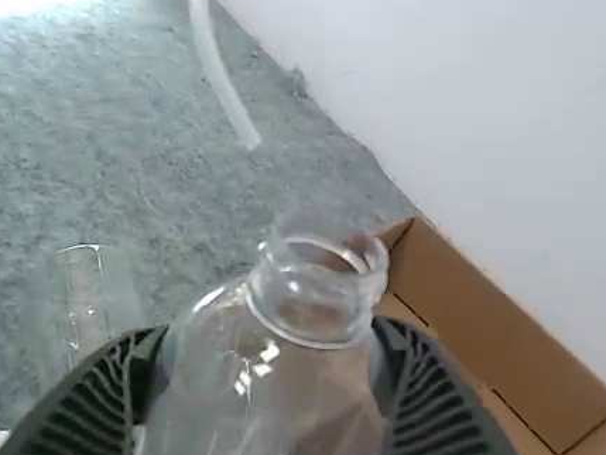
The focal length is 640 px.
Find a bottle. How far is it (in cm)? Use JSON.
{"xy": [266, 426], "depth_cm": 11.0}
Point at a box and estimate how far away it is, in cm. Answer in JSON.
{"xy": [554, 409], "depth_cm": 40.5}
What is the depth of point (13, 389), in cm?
24.8
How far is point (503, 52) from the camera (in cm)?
50.9
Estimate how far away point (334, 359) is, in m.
0.111
